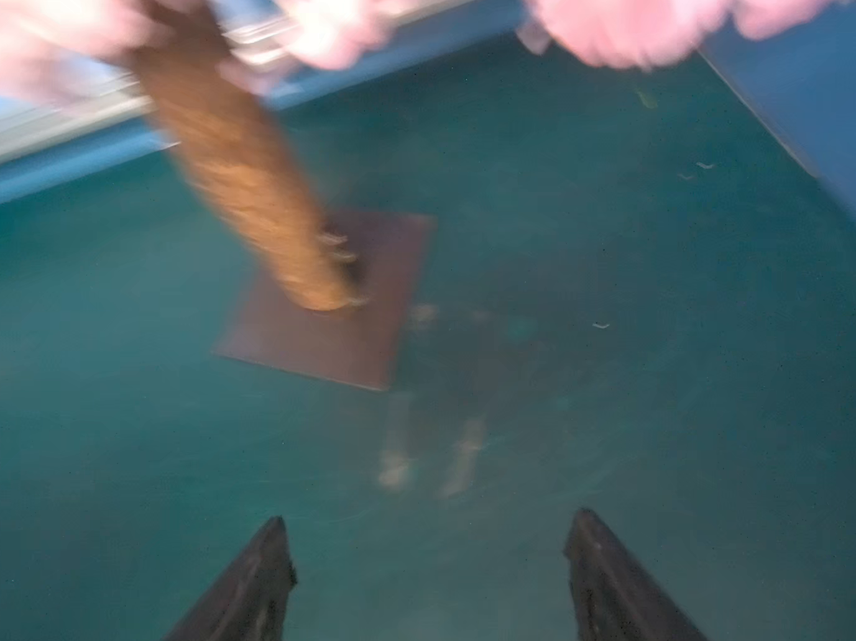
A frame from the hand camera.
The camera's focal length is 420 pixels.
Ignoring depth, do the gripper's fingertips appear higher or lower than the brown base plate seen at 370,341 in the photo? Lower
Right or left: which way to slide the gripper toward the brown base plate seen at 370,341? Left
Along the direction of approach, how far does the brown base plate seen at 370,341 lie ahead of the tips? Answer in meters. 0.228 m
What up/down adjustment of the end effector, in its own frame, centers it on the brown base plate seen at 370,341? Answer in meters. 0.078 m down
